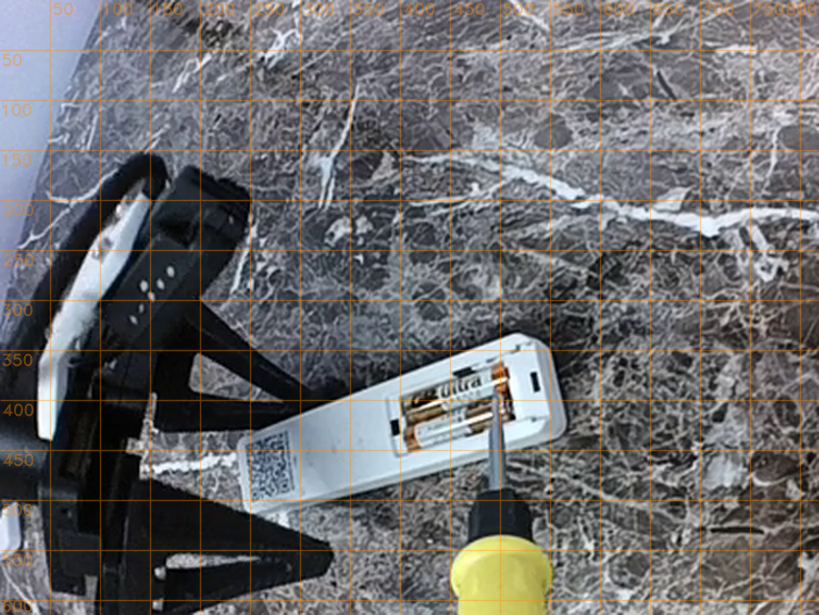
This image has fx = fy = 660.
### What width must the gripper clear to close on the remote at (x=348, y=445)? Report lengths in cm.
3.7 centimeters

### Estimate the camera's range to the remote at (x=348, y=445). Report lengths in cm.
24.7 centimeters

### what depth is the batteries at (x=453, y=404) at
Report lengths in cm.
22.9 centimeters

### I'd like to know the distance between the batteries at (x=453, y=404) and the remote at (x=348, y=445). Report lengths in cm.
4.9 centimeters

